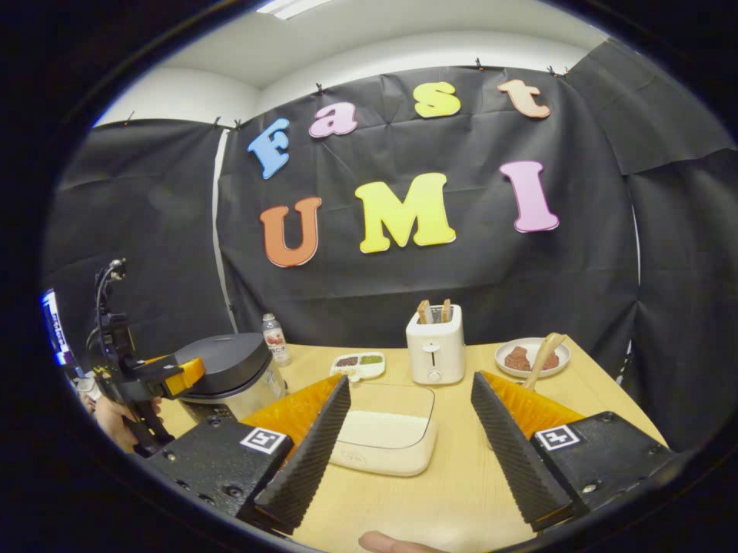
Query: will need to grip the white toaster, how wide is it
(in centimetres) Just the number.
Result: 12.9
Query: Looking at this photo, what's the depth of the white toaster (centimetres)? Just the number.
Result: 52.8
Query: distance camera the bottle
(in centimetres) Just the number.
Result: 69.1
